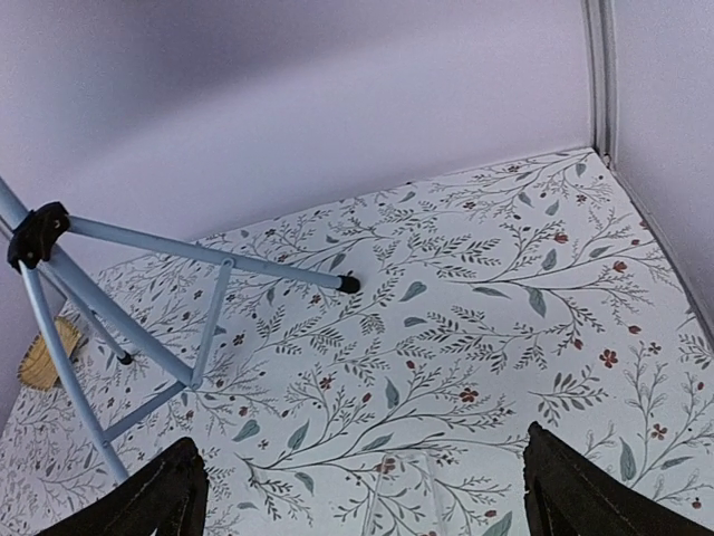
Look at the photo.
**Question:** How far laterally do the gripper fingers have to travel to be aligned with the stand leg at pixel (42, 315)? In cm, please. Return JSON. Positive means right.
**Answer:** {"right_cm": -23.2}

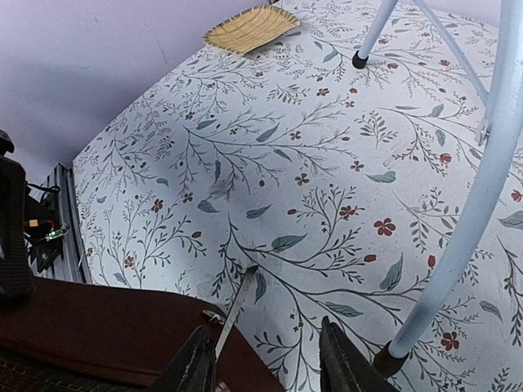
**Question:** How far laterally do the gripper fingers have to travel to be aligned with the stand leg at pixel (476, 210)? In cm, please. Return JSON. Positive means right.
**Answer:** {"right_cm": 8.4}

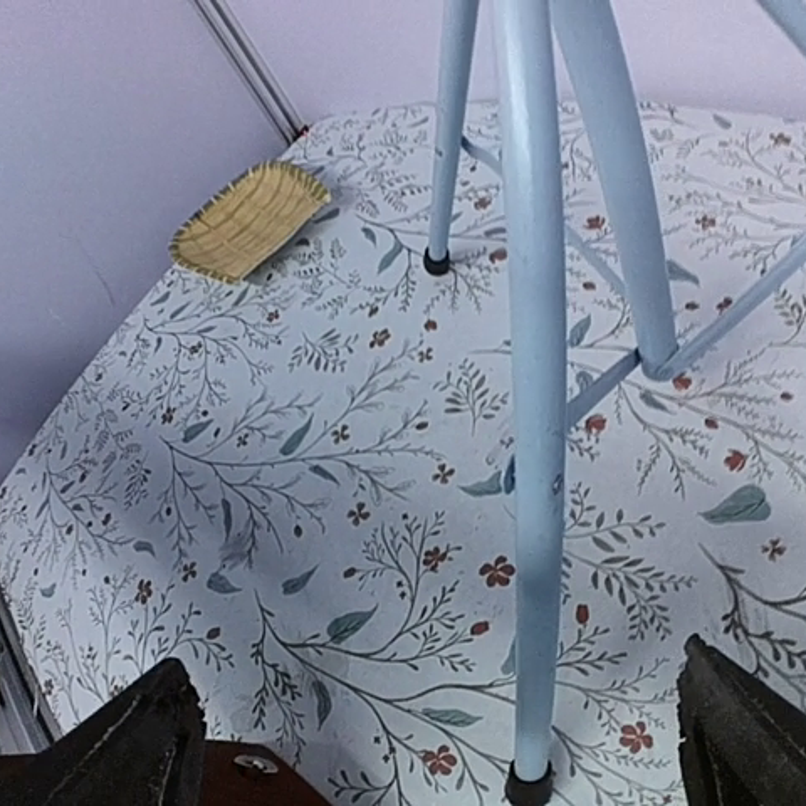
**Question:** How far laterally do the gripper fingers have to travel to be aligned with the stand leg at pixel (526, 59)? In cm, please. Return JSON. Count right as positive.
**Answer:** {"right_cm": 1.9}

